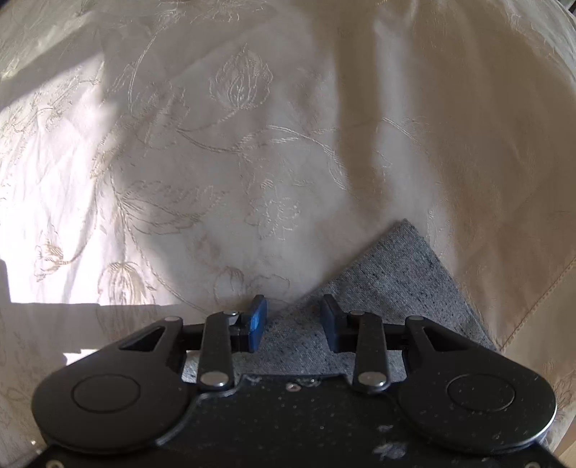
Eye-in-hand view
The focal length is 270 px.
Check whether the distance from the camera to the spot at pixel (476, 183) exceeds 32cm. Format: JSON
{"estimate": false}
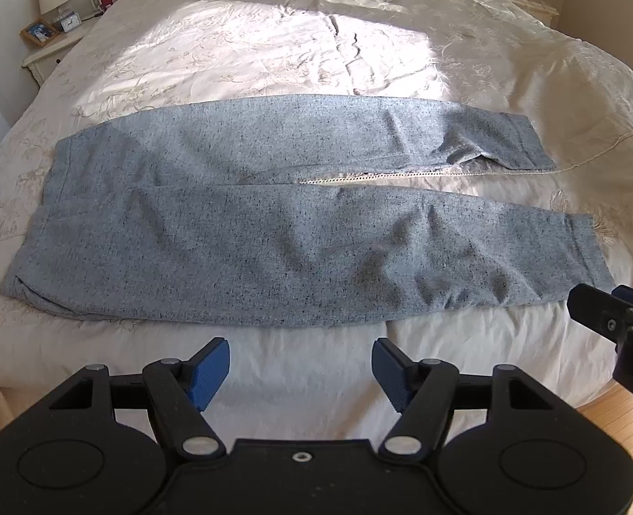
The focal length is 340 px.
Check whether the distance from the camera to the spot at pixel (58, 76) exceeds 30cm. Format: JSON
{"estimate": true}
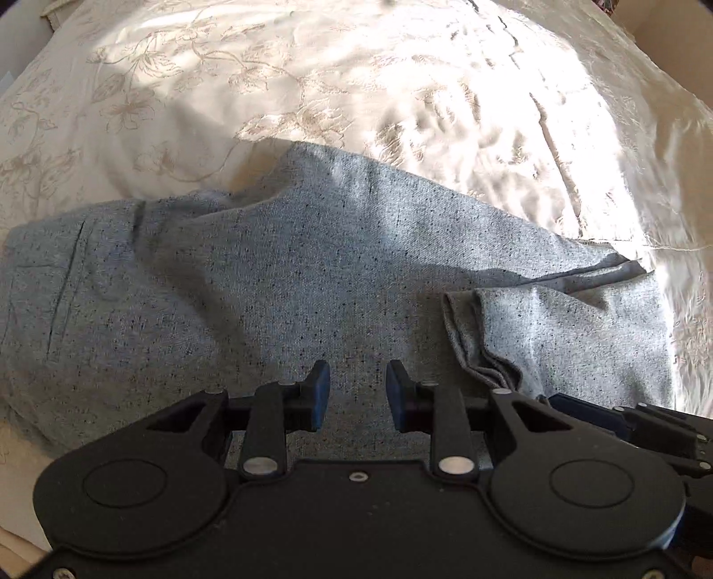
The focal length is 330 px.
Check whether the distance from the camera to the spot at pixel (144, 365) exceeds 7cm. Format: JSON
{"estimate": true}
